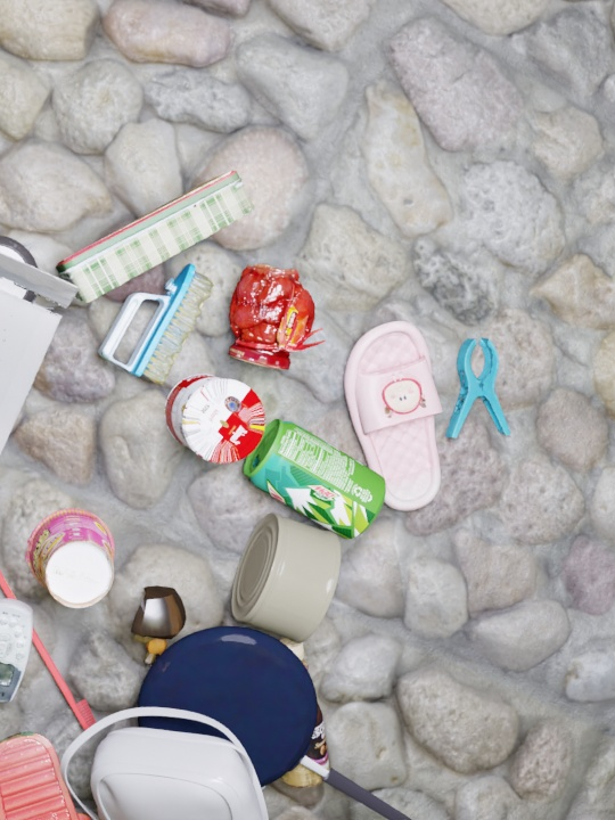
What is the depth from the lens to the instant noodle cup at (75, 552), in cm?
110.6
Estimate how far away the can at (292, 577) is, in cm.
114.8
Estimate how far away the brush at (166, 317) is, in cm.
112.7
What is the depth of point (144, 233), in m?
1.063
